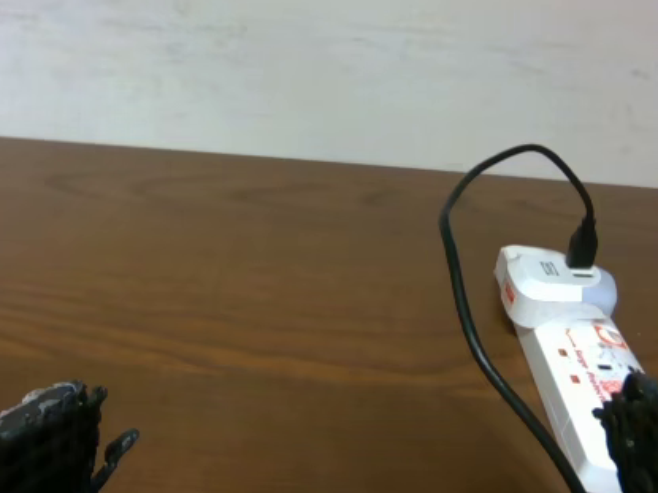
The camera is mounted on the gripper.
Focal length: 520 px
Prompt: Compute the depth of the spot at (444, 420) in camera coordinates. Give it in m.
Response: About 0.294 m

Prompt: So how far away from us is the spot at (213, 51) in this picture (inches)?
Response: About 21.8 in

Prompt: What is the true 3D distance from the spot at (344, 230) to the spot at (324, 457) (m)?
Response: About 0.235 m

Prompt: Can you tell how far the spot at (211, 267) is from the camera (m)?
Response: About 0.415 m

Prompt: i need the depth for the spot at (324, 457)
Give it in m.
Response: About 0.272 m

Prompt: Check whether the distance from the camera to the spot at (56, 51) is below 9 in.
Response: No

